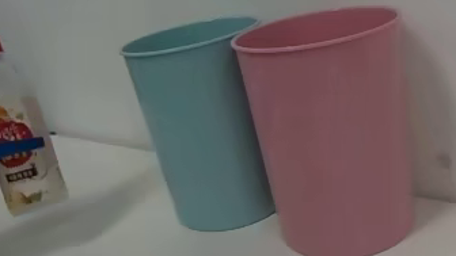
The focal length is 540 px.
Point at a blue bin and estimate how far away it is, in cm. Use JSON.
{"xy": [201, 118], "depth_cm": 57.0}
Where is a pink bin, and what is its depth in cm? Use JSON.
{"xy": [327, 125], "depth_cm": 47.3}
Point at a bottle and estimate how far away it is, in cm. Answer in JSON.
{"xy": [12, 136], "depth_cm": 63.0}
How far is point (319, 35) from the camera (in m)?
0.589
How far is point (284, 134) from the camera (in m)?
0.495
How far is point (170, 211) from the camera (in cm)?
70.4
